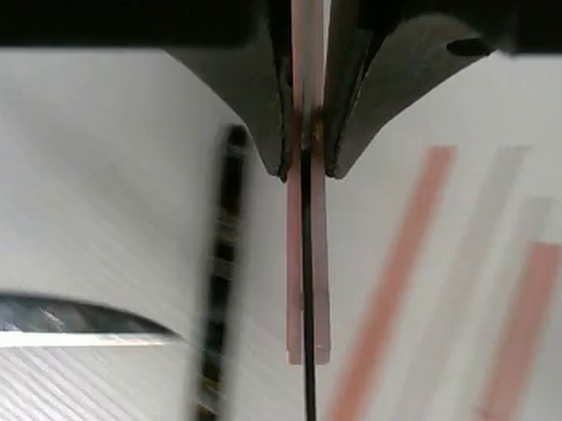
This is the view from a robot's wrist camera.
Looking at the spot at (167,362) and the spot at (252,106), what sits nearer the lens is the spot at (252,106).
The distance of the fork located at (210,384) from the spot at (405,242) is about 10 cm.
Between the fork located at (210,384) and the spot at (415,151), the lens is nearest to the fork located at (210,384).
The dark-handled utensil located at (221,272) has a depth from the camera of 25 cm.
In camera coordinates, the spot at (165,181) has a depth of 25 cm.
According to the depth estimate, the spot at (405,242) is 27 cm from the camera.
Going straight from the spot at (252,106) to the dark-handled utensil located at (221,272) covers 16 cm.
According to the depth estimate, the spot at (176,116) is 26 cm from the camera.
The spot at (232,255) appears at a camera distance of 25 cm.
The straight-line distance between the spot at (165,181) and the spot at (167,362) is 7 cm.
